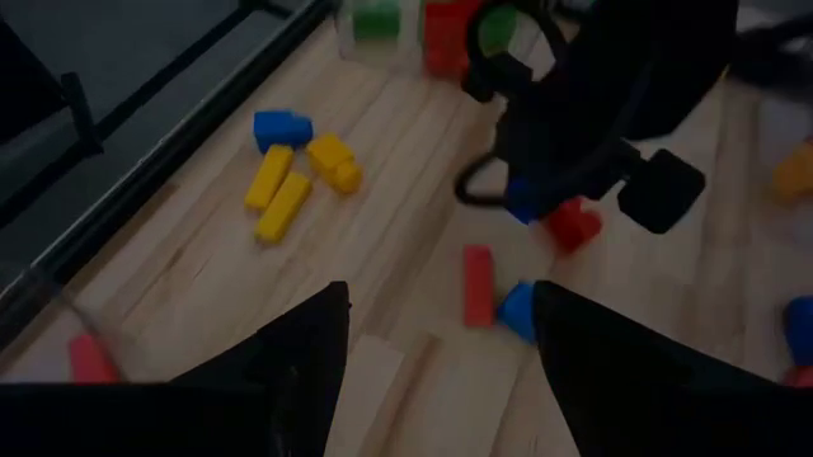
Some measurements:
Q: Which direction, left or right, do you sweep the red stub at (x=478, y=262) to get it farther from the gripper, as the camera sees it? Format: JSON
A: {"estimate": "right"}
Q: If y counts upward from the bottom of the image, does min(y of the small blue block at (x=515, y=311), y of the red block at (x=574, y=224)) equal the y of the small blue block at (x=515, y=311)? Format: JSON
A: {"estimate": "yes"}
